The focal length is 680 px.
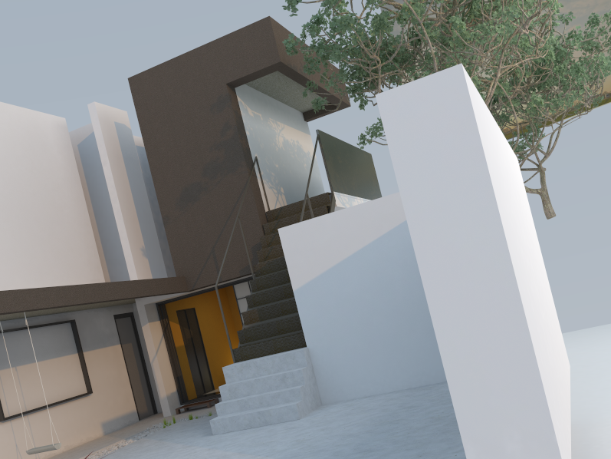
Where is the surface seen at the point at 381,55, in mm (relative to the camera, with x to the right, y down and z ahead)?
(1129, -2565, 10427)

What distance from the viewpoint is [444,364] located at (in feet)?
12.1

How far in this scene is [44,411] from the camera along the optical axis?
402 inches

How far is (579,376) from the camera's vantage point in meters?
9.93

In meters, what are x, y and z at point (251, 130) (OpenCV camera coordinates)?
(-0.91, -1.64, 11.58)

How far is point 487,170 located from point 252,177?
303 inches

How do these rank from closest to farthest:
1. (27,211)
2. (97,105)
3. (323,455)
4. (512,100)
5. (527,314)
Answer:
(527,314) → (323,455) → (27,211) → (97,105) → (512,100)

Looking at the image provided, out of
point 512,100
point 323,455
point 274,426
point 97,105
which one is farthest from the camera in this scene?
point 512,100

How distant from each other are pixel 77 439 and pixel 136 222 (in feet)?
13.3

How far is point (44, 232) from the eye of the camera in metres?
11.4

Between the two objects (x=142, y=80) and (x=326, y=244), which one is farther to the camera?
(x=142, y=80)

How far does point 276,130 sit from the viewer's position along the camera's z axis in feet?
41.6

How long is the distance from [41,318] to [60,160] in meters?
3.12

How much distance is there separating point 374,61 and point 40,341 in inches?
260

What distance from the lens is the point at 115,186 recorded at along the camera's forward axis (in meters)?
12.3

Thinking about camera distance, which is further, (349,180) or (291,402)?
(349,180)

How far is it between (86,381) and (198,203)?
3.56 meters

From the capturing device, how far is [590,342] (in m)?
13.0

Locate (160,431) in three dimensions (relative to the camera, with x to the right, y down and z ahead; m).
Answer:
(-2.07, 2.88, 9.42)

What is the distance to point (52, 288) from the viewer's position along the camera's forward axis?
27.6 ft

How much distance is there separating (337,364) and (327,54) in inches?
193

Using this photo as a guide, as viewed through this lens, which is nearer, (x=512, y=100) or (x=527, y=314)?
(x=527, y=314)

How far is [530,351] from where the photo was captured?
3.52 m
